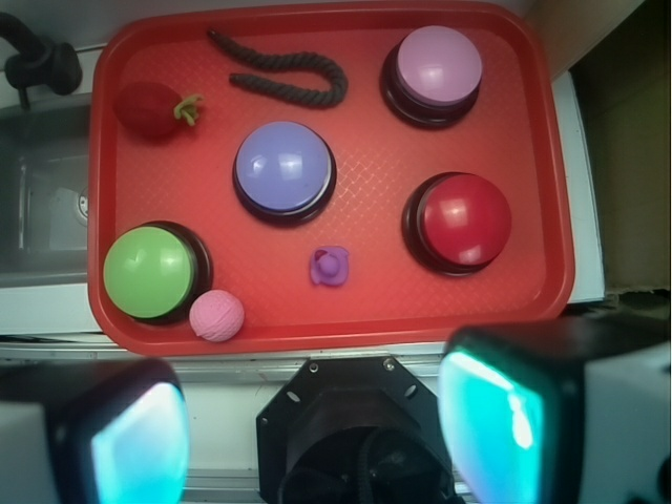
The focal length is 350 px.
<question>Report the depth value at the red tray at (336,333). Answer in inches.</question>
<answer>approx. 10.9 in</answer>
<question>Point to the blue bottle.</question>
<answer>I can't answer that: there isn't a blue bottle in the photo.</answer>
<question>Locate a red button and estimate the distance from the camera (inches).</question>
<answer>(459,219), 10.1 in</answer>
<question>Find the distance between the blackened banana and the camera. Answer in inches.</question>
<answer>I can't see the blackened banana here.</answer>
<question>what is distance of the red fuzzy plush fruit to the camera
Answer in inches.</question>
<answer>approx. 10.4 in</answer>
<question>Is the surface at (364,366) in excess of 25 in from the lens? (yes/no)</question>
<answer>no</answer>
